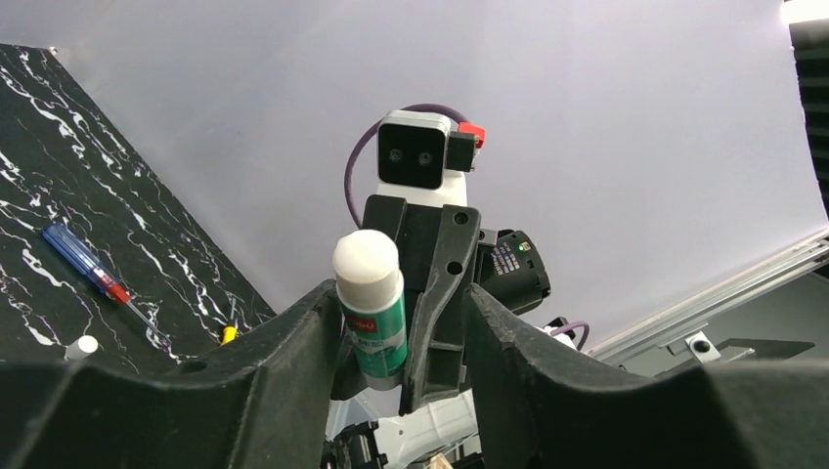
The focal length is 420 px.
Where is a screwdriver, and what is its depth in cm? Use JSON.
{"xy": [62, 238], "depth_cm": 48.8}
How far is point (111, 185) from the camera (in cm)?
62.0
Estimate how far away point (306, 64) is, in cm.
68.9
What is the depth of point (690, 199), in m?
0.733
